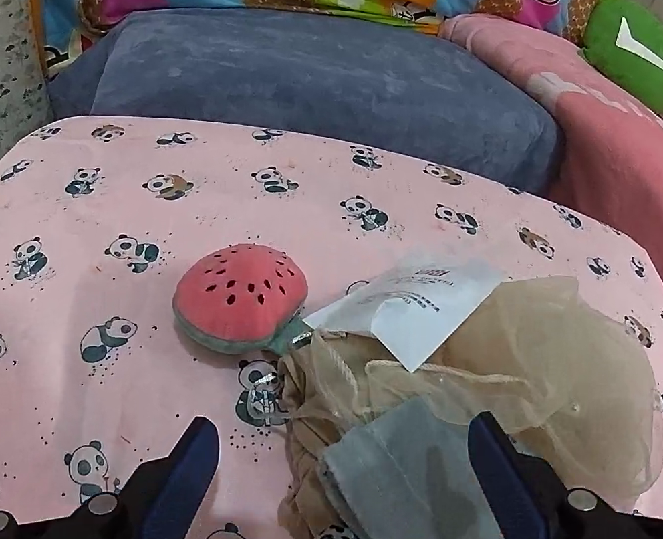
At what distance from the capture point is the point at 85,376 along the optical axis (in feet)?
0.561

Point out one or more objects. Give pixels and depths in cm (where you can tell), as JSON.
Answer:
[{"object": "white paper slip", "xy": [416, 302], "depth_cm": 17.0}, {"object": "watermelon plush", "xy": [239, 298], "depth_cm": 17.6}, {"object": "panda-print tabletop", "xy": [39, 247], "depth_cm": 22.0}, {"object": "beige mesh pouch", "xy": [559, 375]}]

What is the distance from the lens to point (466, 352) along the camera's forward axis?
15.7 centimetres

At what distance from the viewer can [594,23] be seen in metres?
0.829

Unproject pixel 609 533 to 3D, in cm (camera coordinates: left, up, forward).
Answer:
(-5.2, -4.8, 5.2)

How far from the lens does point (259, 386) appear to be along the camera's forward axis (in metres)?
0.186

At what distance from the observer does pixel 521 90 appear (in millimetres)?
675

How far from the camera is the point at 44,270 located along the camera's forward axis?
20.9 centimetres

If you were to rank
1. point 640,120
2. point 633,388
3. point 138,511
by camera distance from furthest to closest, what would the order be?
point 640,120 → point 633,388 → point 138,511

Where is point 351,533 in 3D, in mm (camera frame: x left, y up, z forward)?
(-6, -79, 105)

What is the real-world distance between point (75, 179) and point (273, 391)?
0.759 ft

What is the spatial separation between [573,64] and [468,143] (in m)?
0.511

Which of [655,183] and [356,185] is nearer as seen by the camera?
[356,185]

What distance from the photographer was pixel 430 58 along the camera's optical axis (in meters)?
0.667

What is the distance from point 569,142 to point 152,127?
624mm

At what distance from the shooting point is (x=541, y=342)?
152 millimetres

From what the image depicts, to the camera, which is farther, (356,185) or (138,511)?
(356,185)

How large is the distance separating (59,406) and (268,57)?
1.487ft
